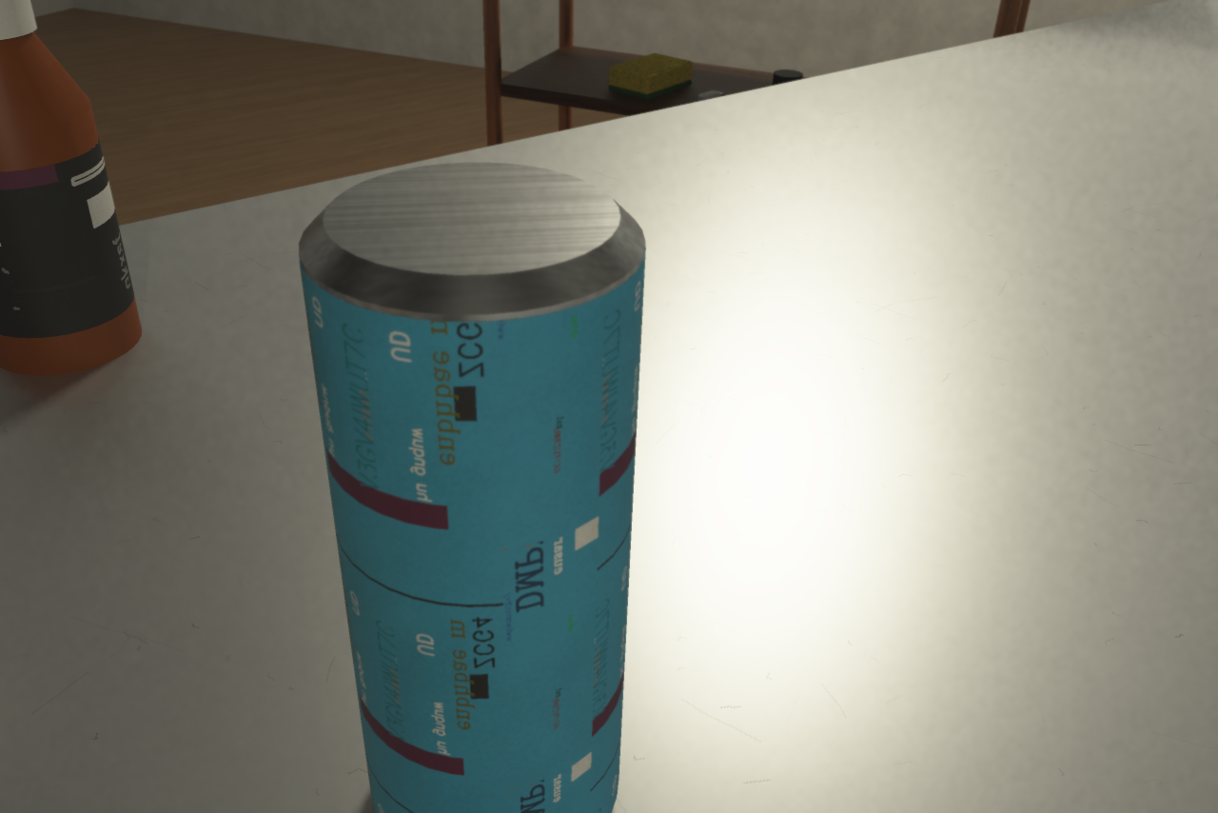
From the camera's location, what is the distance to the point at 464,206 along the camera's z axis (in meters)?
0.167

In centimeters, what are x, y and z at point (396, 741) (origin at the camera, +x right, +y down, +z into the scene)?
(-3.9, 6.1, 19.6)

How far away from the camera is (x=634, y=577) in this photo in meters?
0.296

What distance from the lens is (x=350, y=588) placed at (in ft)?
0.609

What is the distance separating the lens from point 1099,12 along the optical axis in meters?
2.356

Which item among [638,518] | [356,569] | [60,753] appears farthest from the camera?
[638,518]

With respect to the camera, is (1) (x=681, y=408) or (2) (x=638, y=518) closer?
(2) (x=638, y=518)

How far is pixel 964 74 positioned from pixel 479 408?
701 mm

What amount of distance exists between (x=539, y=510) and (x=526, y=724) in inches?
1.83

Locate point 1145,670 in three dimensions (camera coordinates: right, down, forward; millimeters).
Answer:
(135, 67, 272)

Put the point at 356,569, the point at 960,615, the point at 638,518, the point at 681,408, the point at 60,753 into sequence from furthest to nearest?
the point at 681,408, the point at 638,518, the point at 960,615, the point at 60,753, the point at 356,569

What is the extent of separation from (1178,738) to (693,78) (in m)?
1.271

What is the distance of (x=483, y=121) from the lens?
102.24 inches

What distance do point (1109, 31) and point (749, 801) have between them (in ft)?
2.784

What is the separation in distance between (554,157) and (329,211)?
0.435 m

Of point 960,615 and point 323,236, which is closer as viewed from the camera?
point 323,236

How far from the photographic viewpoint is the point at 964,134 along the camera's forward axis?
64.1 cm

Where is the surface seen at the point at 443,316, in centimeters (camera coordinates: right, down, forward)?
(-2.2, -1.2, 14.5)

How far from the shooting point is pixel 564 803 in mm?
205

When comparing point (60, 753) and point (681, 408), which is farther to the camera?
point (681, 408)

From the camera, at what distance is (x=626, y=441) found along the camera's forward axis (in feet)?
0.574

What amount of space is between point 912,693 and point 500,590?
0.447ft

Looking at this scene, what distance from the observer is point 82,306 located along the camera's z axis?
37.1cm
